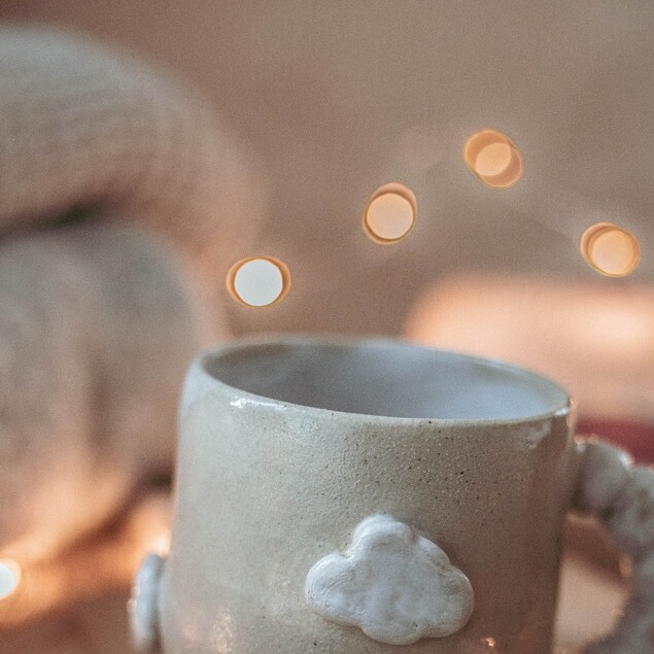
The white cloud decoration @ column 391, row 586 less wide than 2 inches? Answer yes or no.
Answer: Yes.
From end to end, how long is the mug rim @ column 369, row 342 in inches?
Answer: Approx. 3.5 inches.
